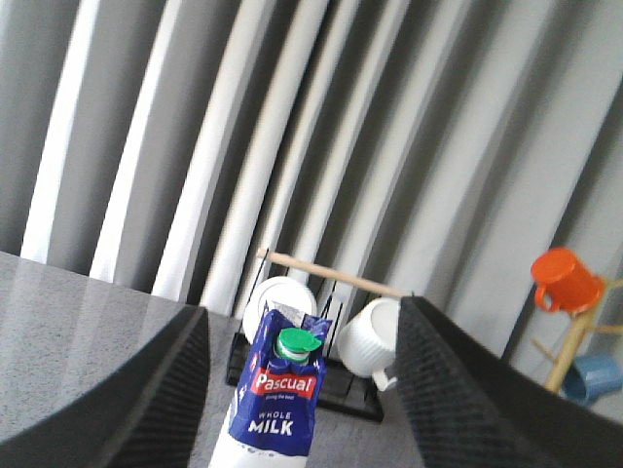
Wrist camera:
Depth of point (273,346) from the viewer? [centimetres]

~38.7 cm

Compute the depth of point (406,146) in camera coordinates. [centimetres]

~79.2 cm

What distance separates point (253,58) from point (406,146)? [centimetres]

~28.8 cm

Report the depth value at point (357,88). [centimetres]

~77.9 cm

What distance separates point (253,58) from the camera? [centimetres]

~77.9 cm

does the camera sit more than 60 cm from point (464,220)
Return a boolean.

true

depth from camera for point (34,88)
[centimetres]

~80.0 cm

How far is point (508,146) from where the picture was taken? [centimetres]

~85.2 cm

